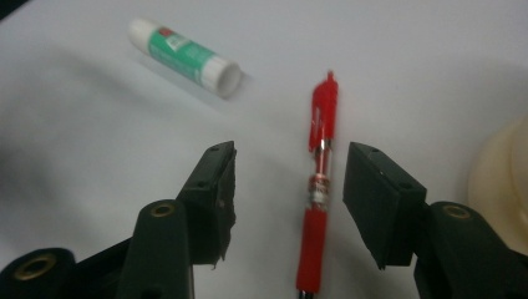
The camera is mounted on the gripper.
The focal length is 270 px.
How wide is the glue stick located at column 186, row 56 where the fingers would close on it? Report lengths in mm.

25 mm

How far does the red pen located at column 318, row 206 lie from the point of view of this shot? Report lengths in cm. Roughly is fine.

14 cm

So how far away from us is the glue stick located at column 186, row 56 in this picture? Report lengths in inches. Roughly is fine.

7 in

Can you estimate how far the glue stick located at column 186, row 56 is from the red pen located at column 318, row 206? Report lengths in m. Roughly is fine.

0.13 m

